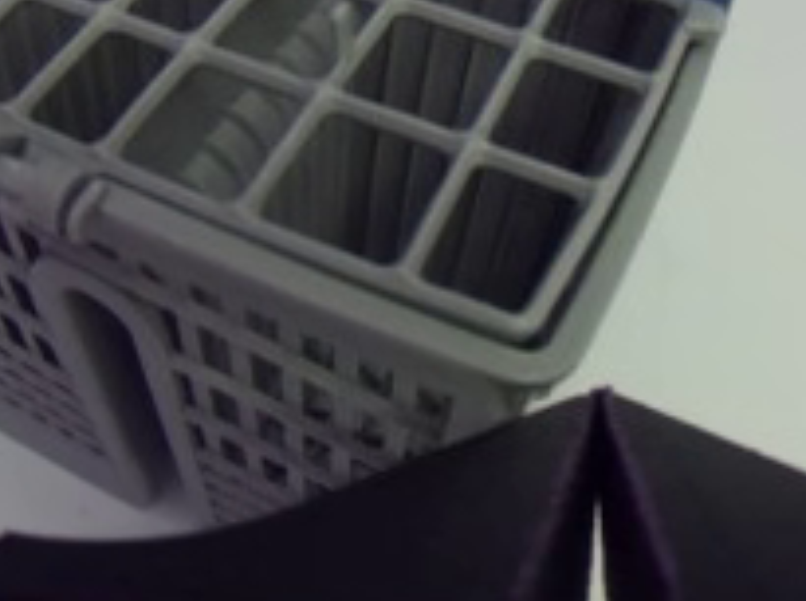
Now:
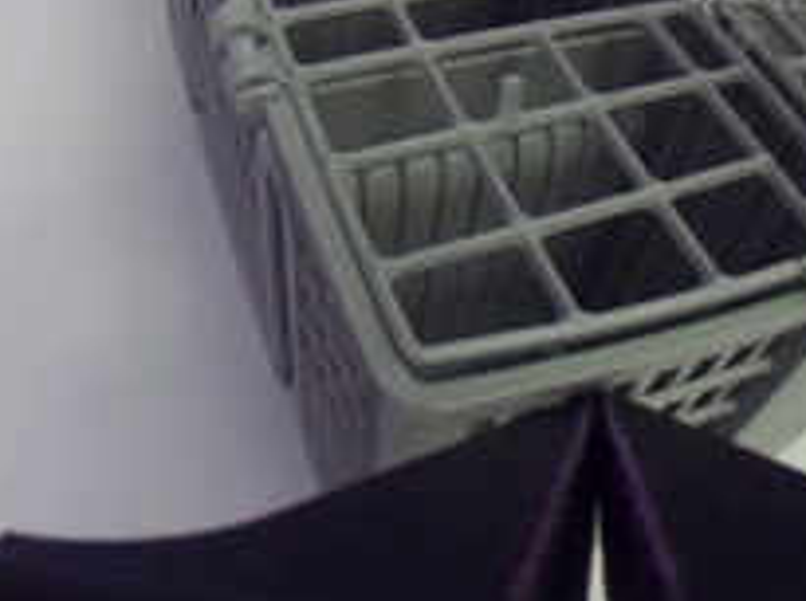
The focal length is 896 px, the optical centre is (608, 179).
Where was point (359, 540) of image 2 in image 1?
on the gripper
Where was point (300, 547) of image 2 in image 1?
on the gripper
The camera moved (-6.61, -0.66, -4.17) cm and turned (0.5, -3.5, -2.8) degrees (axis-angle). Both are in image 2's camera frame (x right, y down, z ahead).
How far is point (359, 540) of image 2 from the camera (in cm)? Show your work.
Same point in image 1: it moves with the camera, so can't triangulate
Depth by eye ~ 5.6 cm
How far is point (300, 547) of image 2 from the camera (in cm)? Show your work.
Same point in image 1: it moves with the camera, so can't triangulate
Depth by eye ~ 5.3 cm
